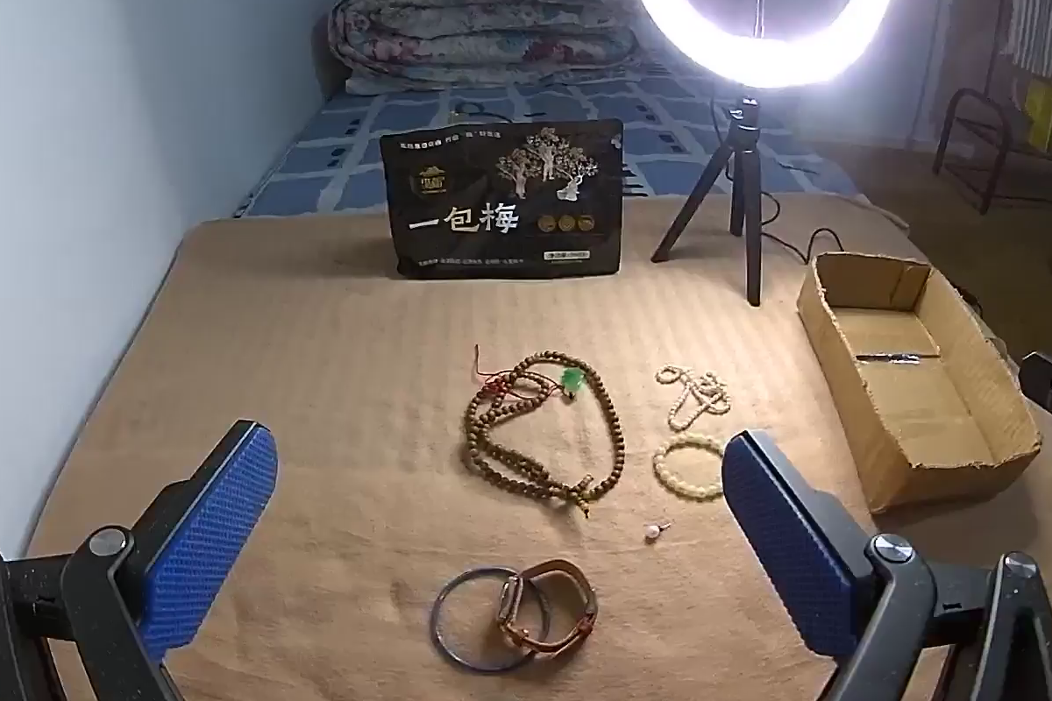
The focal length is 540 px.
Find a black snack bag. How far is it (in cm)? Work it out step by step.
Position in the image: (499, 199)
Endpoints: (387, 203), (622, 197)
Span in the image = sqrt((622 - 387)**2 + (203 - 197)**2) = 235 px
True span ~ 23.6 cm
Distance = focal length * true span / span in the image = 540 * 23.6 / 235 = 54.2 cm
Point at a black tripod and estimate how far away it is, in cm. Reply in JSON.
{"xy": [737, 152], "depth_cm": 49.1}
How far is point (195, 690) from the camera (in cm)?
21.9
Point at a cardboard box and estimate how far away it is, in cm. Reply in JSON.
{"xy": [932, 409], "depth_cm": 35.8}
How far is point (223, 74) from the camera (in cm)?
70.2
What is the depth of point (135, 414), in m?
0.401
